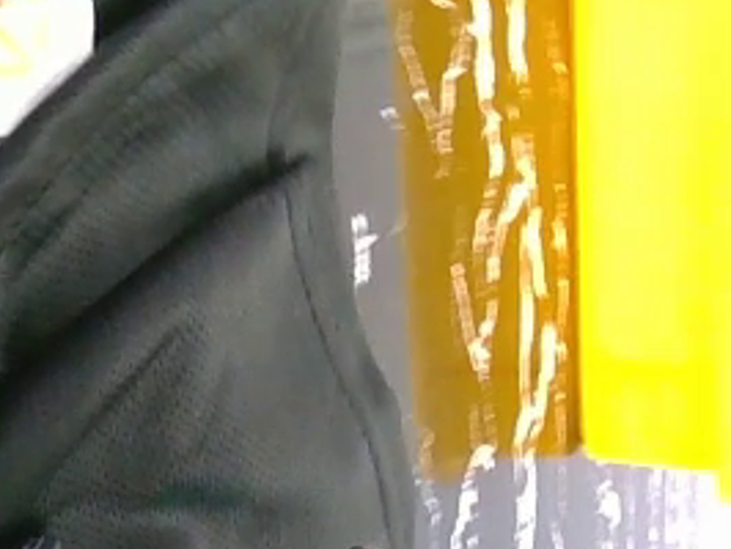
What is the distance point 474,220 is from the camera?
318mm

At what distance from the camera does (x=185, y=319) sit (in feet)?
0.51

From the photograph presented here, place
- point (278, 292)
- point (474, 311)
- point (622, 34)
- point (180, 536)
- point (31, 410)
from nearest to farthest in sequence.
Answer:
point (31, 410)
point (180, 536)
point (278, 292)
point (474, 311)
point (622, 34)

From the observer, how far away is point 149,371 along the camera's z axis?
14.9 cm

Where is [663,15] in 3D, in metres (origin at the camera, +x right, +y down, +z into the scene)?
(0.101, -0.088, 0.405)

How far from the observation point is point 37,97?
14.0cm

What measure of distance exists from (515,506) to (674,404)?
97 mm

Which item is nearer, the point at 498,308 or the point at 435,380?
the point at 435,380

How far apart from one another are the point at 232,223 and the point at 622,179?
0.27 m

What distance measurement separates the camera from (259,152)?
182mm

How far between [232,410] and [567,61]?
0.28m

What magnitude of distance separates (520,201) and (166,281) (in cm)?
22.0

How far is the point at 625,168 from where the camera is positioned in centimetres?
41.5

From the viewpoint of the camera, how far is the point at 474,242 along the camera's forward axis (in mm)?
318

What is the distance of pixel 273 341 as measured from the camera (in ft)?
0.59

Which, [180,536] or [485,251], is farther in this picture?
[485,251]

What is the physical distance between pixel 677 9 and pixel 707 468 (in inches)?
6.47

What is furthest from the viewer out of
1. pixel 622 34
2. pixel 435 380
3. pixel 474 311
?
pixel 622 34

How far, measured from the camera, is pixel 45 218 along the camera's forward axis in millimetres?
140

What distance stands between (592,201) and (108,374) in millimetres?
305

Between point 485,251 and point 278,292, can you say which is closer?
point 278,292

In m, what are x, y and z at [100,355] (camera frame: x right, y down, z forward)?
(-0.036, 0.011, 0.142)

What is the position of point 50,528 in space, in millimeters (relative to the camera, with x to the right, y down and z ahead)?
(-42, 34, 138)
